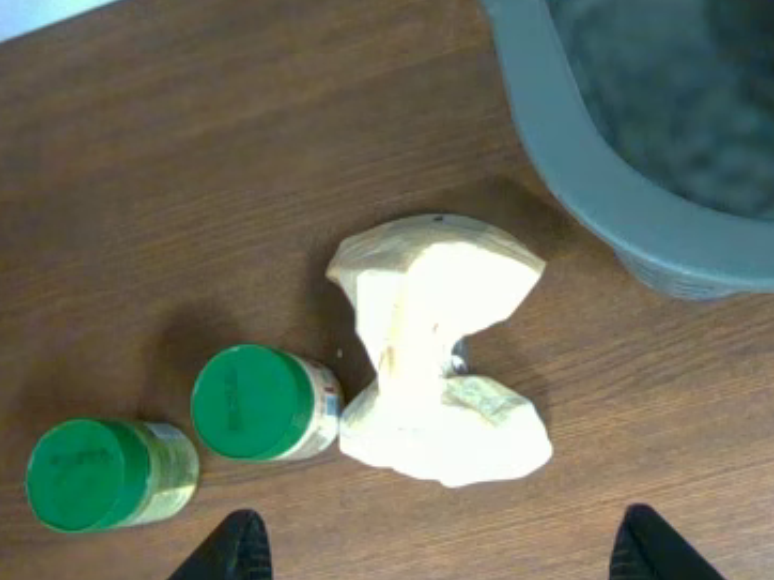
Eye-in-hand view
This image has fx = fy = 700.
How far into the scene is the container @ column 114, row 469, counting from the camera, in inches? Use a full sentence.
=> The container @ column 114, row 469 lies at roughly 15.7 in from the camera.
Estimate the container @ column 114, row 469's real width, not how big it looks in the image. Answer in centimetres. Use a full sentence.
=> The container @ column 114, row 469 has a width of 6.2 cm.
